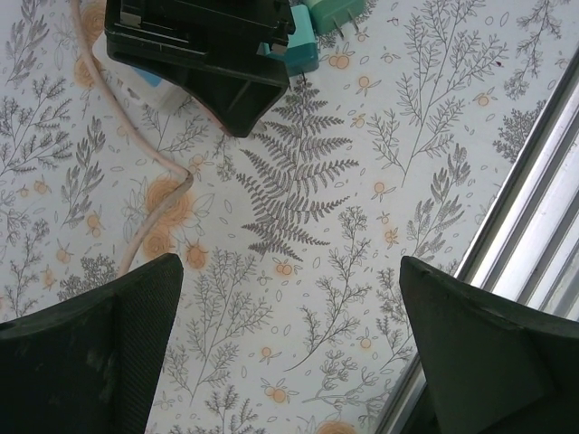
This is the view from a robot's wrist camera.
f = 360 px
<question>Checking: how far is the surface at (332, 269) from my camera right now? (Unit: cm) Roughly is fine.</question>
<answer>31 cm</answer>
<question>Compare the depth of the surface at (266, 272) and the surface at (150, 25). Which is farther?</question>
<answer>the surface at (266, 272)</answer>
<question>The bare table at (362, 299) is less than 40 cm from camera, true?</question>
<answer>yes</answer>
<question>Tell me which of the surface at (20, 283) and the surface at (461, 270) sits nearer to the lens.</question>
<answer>the surface at (461, 270)</answer>
